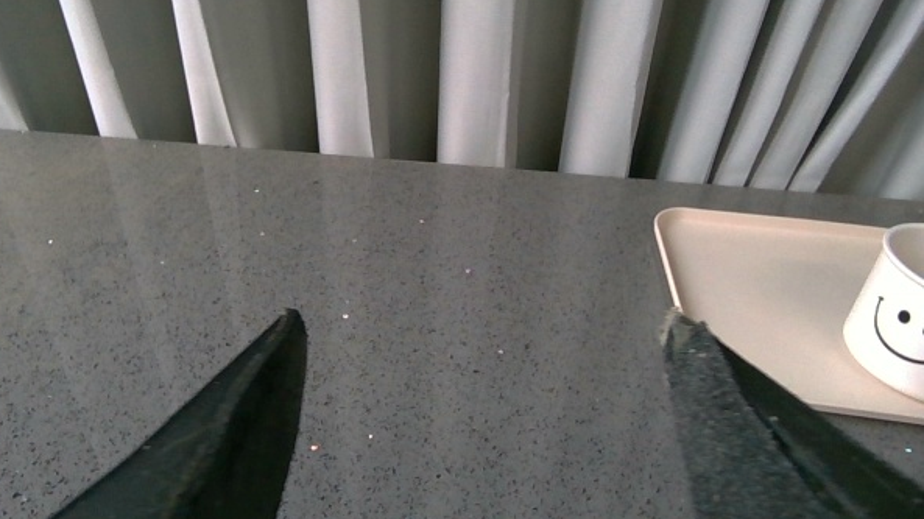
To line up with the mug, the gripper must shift right.
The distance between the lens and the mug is 40.6 centimetres.
